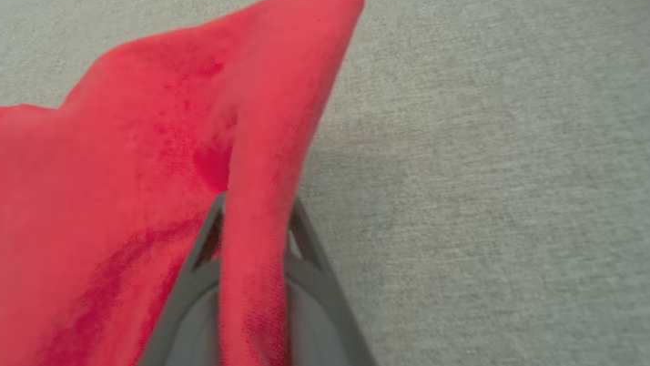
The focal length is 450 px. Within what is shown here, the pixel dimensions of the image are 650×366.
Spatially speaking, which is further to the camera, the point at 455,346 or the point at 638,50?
the point at 638,50

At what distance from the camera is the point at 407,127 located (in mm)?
171

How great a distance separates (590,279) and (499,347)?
0.032m

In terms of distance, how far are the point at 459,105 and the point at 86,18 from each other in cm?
23.4

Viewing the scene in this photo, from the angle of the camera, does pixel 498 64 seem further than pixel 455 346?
Yes

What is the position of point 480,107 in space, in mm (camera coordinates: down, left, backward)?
(-27, -55, -172)

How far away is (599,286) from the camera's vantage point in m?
0.133

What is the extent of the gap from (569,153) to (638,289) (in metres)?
0.045

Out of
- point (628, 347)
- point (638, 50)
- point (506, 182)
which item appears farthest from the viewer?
point (638, 50)

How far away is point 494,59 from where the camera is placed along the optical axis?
185mm

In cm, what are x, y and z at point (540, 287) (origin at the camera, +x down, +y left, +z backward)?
(2.8, -5.7, -13.4)

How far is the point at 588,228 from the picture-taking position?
0.466ft

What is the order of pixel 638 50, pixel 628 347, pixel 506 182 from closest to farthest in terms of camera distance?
pixel 628 347 < pixel 506 182 < pixel 638 50

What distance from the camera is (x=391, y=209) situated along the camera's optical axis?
152mm

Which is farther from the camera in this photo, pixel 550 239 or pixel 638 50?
pixel 638 50

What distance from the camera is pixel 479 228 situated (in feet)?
0.478

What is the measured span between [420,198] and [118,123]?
100 mm

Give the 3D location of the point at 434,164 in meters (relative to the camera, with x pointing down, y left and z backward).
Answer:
(-0.006, -0.036, -0.160)

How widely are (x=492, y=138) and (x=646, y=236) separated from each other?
0.049m

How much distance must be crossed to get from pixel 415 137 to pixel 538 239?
0.050m

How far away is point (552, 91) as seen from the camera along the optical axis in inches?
6.76

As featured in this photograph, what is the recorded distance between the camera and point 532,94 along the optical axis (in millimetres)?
173

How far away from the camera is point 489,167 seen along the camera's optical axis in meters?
0.157
